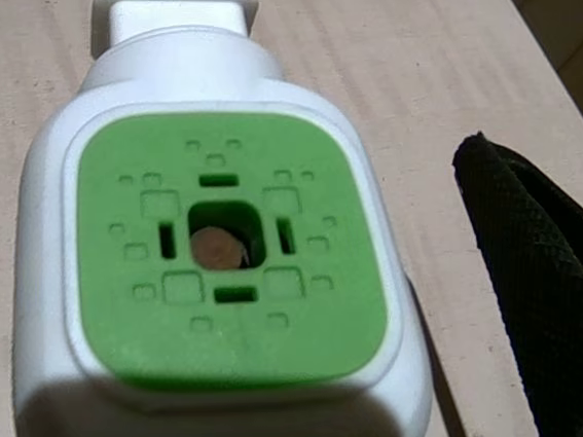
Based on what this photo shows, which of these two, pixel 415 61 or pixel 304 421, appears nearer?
pixel 304 421

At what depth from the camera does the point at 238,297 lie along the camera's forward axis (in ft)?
0.27

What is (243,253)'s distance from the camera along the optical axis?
87 mm

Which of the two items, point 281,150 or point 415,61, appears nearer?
point 281,150

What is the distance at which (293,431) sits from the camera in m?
0.08

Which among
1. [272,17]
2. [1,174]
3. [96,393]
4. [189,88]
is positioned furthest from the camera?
[272,17]

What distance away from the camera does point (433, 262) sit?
190 mm

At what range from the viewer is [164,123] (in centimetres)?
8.7

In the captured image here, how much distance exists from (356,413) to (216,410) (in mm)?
16

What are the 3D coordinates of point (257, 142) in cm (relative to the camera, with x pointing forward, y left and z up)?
(8.9, 0.5, 1.0)

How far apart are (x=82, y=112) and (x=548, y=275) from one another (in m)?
0.07

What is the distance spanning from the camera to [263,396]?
0.08 metres

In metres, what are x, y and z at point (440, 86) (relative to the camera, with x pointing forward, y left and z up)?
(0.217, -0.045, 0.041)

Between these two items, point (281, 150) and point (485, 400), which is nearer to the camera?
point (281, 150)

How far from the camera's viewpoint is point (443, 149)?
0.21m

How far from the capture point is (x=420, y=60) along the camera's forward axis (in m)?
0.22

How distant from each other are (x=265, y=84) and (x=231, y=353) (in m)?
0.04

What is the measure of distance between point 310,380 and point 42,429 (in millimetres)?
31

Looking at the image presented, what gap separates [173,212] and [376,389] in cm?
3.1

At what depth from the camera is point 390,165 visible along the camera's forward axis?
0.657ft

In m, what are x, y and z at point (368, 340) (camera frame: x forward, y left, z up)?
(0.081, -0.008, -0.014)

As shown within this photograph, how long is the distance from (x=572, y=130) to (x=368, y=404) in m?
0.17

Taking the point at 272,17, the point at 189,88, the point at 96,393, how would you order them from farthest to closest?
the point at 272,17, the point at 189,88, the point at 96,393
